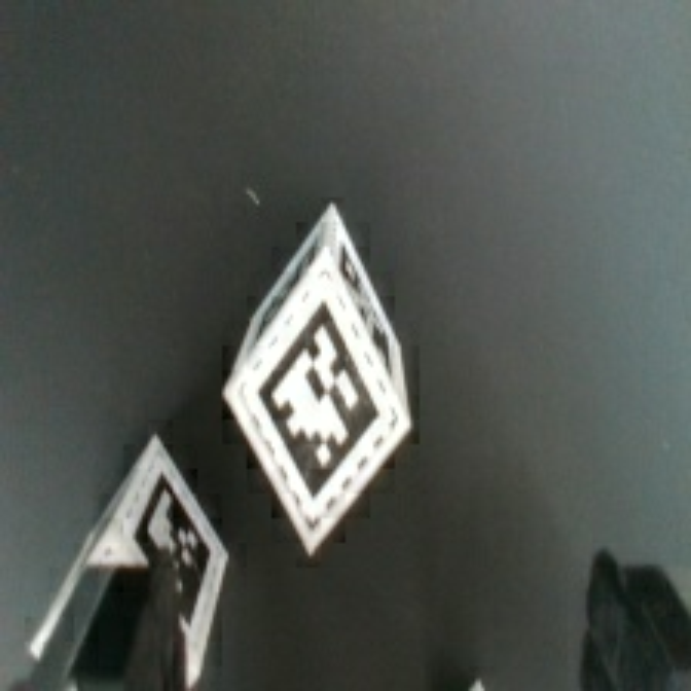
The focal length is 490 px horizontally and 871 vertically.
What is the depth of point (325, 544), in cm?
15.2
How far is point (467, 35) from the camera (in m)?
0.125
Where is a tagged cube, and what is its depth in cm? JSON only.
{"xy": [316, 387], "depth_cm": 11.1}
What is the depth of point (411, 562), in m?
0.153
